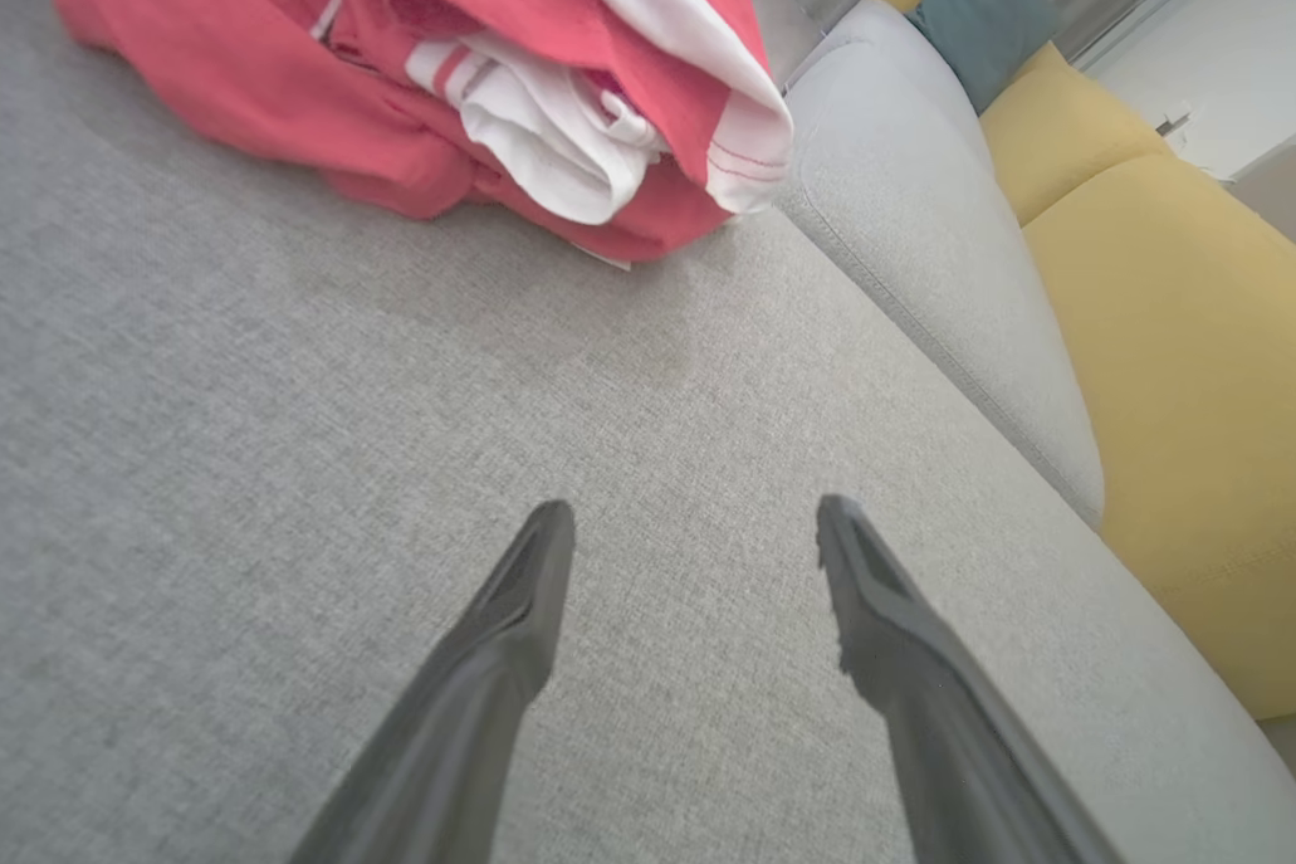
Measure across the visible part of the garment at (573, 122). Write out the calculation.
Actual span ≈ 15.9 cm
Edges: (187, 122), (790, 122)
Apparent span = 790 - 187 = 603 px
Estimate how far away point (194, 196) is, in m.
0.143
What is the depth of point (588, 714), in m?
0.144
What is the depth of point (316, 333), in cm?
14.6
